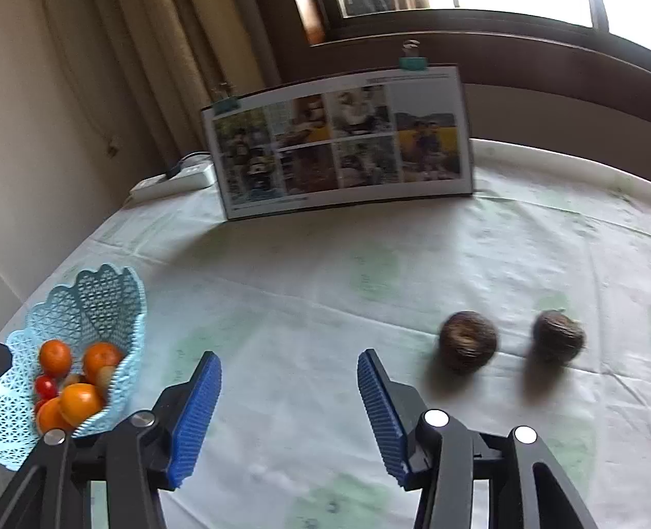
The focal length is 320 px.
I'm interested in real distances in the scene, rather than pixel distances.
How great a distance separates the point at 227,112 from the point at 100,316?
261mm

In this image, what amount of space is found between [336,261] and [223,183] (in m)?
0.178

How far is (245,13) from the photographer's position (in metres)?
0.589

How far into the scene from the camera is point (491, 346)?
16.3 centimetres

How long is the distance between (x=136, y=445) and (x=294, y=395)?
138 mm

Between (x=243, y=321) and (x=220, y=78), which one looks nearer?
(x=243, y=321)

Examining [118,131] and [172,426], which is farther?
[118,131]

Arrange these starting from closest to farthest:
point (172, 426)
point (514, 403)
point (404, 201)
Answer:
point (172, 426), point (514, 403), point (404, 201)

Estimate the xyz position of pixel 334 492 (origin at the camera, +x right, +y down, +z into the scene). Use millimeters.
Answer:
(8, 119, 135)

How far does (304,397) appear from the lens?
7.25 inches

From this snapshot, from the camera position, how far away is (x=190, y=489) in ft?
0.465

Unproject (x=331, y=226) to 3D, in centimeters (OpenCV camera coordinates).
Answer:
(0.6, -3.8, 32.0)

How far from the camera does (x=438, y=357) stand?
18.7cm

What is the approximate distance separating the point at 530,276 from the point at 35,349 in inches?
18.75

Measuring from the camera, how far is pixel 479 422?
0.149 metres

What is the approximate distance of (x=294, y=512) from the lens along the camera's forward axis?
0.129m

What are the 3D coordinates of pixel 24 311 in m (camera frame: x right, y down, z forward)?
(-0.480, 0.072, 0.332)

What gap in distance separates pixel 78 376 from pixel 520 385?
326mm

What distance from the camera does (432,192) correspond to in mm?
322

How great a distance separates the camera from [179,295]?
28.4 centimetres

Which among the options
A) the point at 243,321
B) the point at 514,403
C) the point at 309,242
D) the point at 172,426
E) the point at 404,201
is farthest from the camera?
the point at 404,201

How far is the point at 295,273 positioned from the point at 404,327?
0.362 feet

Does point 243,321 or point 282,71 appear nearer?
point 243,321
